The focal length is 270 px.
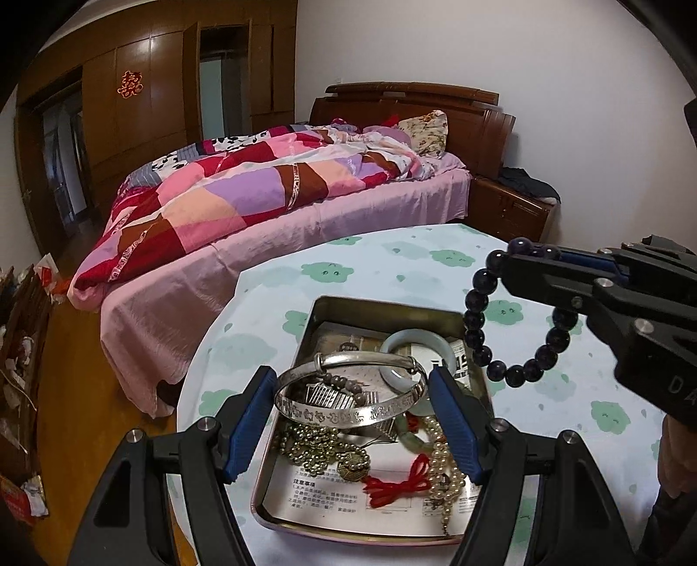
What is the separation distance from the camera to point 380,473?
6.50 inches

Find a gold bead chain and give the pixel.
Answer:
[314, 449]

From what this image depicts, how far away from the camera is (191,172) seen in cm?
81.1

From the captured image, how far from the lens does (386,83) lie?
169.3 centimetres

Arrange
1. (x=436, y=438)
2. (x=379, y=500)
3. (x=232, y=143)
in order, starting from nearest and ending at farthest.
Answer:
(x=379, y=500), (x=436, y=438), (x=232, y=143)

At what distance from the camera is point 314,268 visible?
0.351 metres

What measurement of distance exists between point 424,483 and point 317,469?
7.6 cm

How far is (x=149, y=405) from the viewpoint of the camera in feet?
2.121

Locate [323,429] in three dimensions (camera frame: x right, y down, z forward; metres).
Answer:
(-0.020, 0.093, 0.176)

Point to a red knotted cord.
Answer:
[401,481]

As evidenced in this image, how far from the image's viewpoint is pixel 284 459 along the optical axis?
0.546 ft

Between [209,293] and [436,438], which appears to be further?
[209,293]

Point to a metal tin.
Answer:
(305,340)

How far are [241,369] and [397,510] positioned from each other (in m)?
0.178

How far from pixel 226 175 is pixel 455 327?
927 mm

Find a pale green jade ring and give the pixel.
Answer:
[401,353]

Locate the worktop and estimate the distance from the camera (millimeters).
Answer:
(436,261), 376 millimeters

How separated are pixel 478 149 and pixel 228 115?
317.9 centimetres

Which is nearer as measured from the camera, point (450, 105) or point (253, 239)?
point (253, 239)

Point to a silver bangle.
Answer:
(351, 394)

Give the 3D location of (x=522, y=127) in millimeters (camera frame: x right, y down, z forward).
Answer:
(1151, -1165, 1254)

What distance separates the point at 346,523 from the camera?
13.0 centimetres

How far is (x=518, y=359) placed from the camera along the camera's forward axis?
250mm
